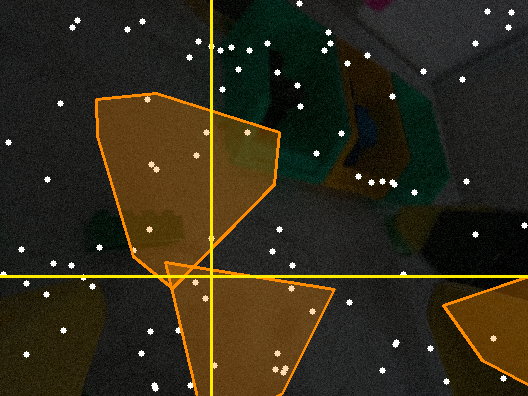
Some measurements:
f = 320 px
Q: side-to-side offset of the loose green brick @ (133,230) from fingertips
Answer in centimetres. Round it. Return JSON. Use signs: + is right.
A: {"right_cm": -9}
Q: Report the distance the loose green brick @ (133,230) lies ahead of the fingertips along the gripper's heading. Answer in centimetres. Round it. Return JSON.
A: {"result_cm": 11}
